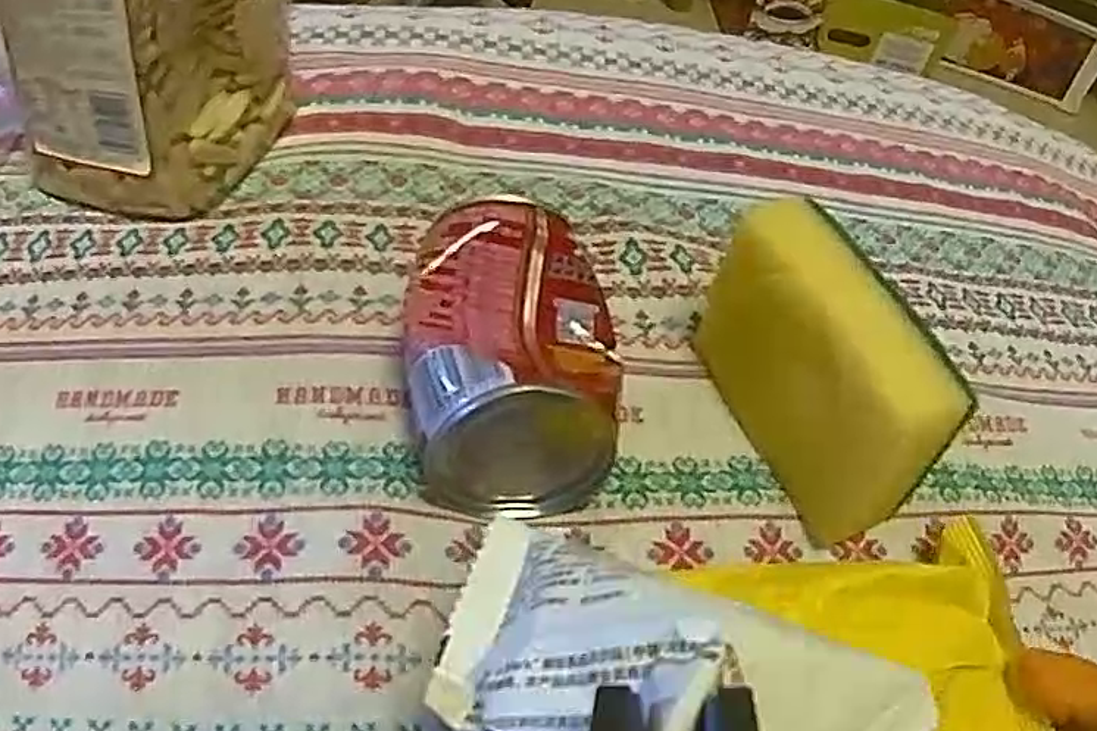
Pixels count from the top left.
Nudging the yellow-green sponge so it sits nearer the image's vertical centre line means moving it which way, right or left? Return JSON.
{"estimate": "left"}
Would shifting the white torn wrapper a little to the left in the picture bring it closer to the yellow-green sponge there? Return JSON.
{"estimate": "no"}
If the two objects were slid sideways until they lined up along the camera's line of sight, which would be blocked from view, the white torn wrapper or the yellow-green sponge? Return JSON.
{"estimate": "the yellow-green sponge"}
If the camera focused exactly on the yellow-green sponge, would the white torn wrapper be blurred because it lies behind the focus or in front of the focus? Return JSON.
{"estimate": "in front of the focus"}
